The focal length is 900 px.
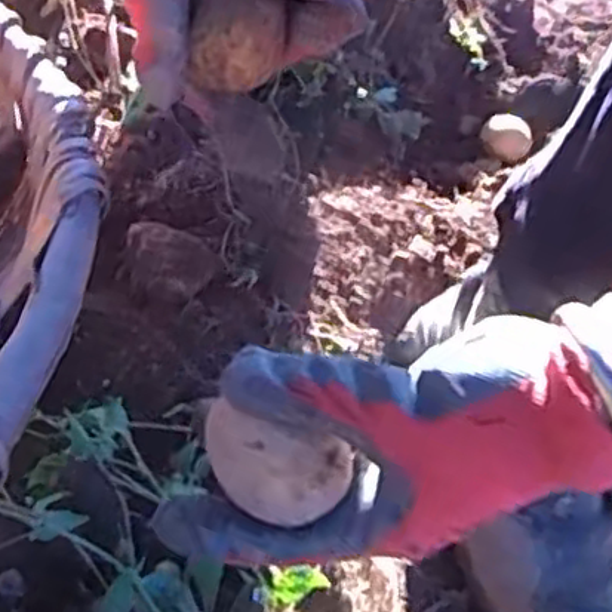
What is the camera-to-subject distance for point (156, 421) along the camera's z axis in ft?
1.424

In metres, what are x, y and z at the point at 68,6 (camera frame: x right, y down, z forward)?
(-0.156, -0.195, 0.577)

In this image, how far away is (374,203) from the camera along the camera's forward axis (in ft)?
1.879

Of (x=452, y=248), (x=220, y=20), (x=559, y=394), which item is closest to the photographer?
(x=559, y=394)

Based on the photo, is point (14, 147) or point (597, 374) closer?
point (597, 374)

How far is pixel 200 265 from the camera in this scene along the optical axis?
0.476 m

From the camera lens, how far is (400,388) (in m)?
0.291

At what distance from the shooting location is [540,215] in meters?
0.447

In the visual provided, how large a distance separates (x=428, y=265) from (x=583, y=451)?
295 mm

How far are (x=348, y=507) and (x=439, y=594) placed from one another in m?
0.155

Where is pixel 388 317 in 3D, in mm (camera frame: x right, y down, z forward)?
(47, 8, 551)

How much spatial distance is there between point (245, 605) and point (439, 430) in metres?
0.155

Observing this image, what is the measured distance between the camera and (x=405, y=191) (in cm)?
65.6

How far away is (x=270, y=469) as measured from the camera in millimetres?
297

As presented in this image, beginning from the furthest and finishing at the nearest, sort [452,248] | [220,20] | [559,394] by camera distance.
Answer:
1. [452,248]
2. [220,20]
3. [559,394]

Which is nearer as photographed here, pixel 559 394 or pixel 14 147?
pixel 559 394

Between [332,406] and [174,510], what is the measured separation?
0.081 metres

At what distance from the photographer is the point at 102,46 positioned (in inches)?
22.20

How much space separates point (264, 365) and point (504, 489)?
8.4 cm

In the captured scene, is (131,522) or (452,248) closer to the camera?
(131,522)

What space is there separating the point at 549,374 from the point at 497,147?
0.454 m

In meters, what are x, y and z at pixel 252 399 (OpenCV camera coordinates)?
(-0.018, 0.031, 0.292)

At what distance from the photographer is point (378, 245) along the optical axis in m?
0.557
